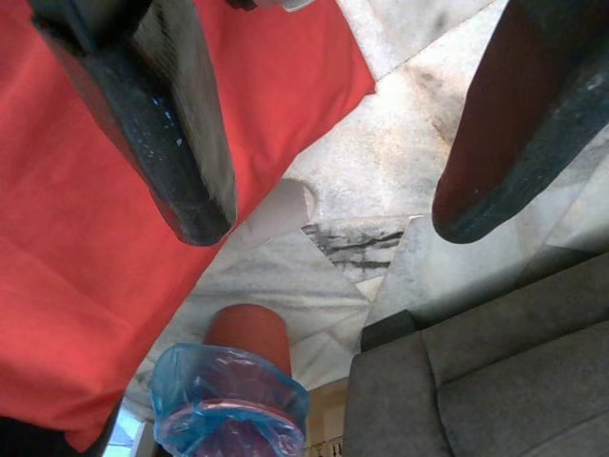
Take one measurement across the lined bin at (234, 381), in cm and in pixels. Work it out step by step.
Physical size ≈ 28.4 cm
Edges: (151, 381), (295, 381)
Size in the image = 295 - 151 = 144 px
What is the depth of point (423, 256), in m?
0.778
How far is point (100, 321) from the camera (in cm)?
34.8
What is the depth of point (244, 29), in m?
0.408
